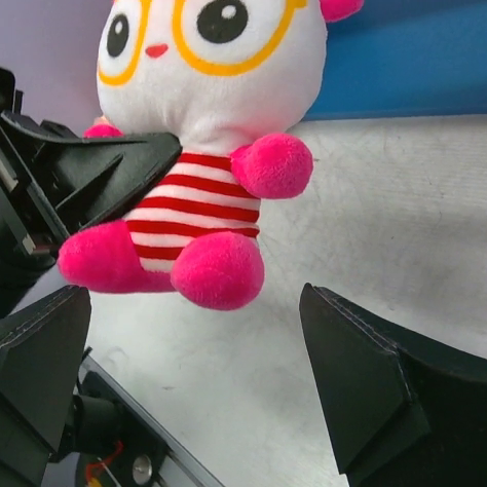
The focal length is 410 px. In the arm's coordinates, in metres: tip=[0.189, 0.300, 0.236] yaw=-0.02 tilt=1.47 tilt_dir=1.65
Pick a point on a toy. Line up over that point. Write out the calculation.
Toy: at (219, 71)
Where the gripper would land: (217, 302)
Gap right in the picture: about 0.030 m
Gap up in the picture: about 0.086 m
Picture right, in the arm's axes = (cos(yaw), sin(yaw)) = (cos(-0.02), sin(-0.02)) = (1.000, -0.020)
Picture up, in the arm's axes = (-sin(yaw), cos(yaw)) = (0.020, 1.000)
Move = gap right * picture right + gap up * picture up = 0.030 * (1.000, -0.020) + 0.086 * (0.020, 1.000) = (0.032, 0.085) m
Goal = tip + move = (0.189, 0.300) + (0.032, 0.085) = (0.221, 0.385) m
Distance to move = sqrt(0.032^2 + 0.085^2) = 0.091 m
Lined up before the move (within 0.02 m)? 0.091 >= 0.02, so no
